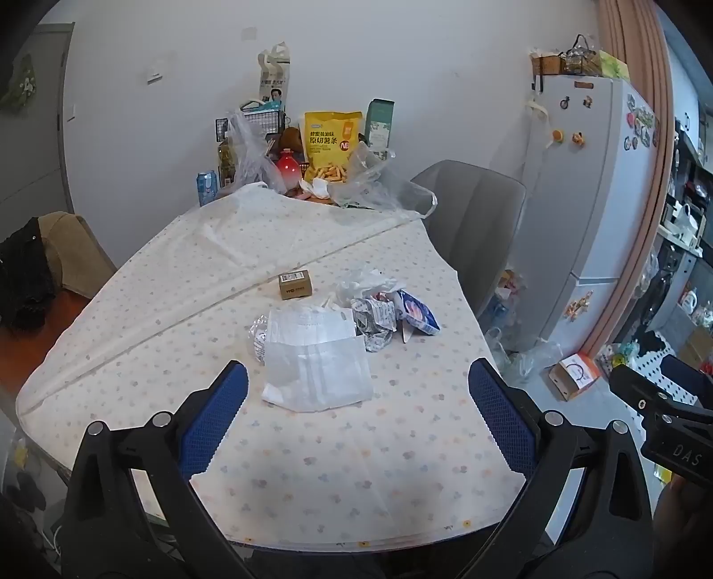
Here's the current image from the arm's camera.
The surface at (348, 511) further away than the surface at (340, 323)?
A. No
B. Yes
A
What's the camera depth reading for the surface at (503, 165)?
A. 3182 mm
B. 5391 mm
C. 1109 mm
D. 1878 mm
C
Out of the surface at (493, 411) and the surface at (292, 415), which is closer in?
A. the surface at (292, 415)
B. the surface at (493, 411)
B
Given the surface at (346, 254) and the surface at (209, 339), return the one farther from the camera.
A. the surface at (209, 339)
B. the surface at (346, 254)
B
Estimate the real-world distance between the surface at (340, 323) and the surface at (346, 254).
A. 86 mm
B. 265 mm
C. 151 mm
B
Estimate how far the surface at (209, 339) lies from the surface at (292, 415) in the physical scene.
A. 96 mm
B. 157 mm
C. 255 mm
B
